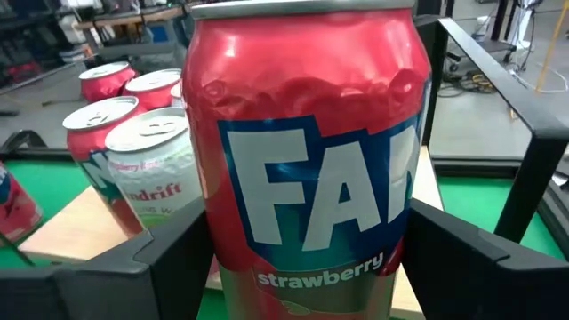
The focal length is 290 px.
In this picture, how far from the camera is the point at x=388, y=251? 7.7 cm
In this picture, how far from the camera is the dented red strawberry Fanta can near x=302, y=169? 6.0 cm
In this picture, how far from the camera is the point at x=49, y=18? 372.5 cm
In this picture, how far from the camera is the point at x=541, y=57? 248.2 cm
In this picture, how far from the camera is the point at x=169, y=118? 19.2 cm
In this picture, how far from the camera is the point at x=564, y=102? 191.0 cm
